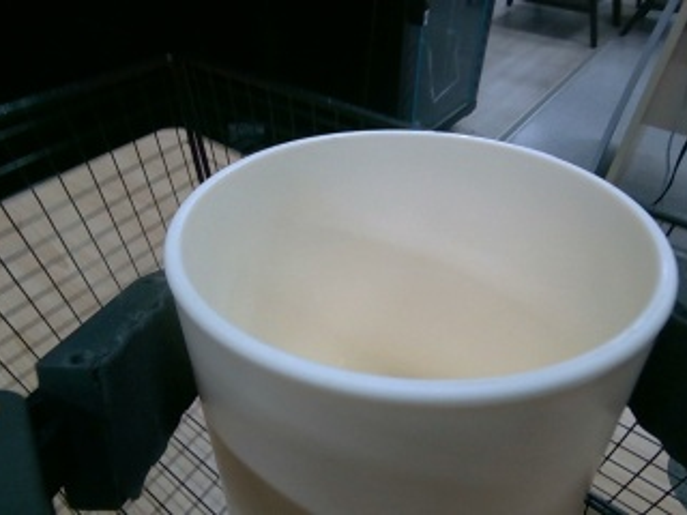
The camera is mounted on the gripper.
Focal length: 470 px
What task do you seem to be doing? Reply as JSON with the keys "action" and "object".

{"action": "grasping or holding", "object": "cup"}

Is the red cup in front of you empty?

The cup in front of me is white or cream rather than red, and it looks empty.

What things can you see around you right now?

I can see a pale cup, two dark gripper fingers, a black wire mesh basket or enclosure, a dark cabinet-like object, the floor and some furniture legs.

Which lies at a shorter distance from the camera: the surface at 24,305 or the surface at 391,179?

The surface at 391,179.

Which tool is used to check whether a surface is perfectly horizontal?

A spirit level

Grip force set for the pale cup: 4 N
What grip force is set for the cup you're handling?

The grip force set for the cup is 4 N.

